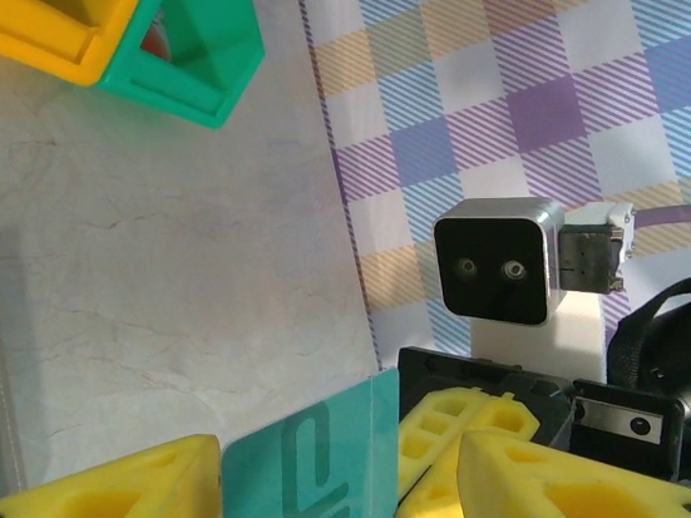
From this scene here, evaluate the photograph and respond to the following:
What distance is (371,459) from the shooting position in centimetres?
11.0

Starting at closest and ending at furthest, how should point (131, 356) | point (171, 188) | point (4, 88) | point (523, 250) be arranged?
point (523, 250)
point (4, 88)
point (131, 356)
point (171, 188)

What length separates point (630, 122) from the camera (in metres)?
0.662

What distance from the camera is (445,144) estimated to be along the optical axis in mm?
742

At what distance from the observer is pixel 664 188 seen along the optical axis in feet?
2.121

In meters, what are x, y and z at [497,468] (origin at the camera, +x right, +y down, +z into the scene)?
(0.023, 0.032, 0.074)

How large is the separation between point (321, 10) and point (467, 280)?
0.755 metres

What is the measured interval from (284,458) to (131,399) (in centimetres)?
21.6

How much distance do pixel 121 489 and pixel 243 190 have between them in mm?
398

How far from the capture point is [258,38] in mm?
357

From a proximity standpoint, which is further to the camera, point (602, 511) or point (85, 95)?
point (85, 95)

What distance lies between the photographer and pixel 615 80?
2.200 feet

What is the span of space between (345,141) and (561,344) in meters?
0.654

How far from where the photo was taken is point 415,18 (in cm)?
76.3

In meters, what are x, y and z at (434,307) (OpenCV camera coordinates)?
(0.132, 0.073, 0.737)

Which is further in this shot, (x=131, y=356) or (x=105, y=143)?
(x=105, y=143)

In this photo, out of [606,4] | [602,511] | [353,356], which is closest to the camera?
[602,511]

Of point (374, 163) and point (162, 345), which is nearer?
point (162, 345)

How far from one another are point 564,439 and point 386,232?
0.625 meters

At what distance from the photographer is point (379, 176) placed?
0.774 metres

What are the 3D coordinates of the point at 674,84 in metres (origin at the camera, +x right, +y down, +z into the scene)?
(0.426, -0.226, 0.647)

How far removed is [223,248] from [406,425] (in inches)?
10.84

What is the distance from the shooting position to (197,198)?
37.7cm
